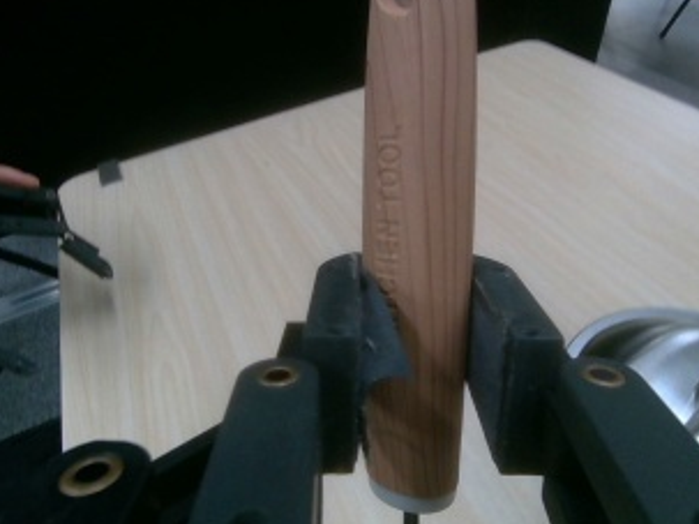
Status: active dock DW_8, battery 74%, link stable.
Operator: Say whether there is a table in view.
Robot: Yes, there is.
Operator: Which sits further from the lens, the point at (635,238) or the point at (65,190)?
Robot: the point at (65,190)
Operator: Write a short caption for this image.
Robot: Gripper holding a wooden handle
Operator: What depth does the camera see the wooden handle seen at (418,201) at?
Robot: 8.6 centimetres
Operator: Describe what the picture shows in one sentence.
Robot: A black gripper holds an upright wooden handle above a light wood-grain table, with part of a shiny metal object at the right and another black device at the left.
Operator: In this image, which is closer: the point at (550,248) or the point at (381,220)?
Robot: the point at (381,220)
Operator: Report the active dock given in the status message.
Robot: DW_8
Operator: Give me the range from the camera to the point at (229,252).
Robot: 40.2 centimetres
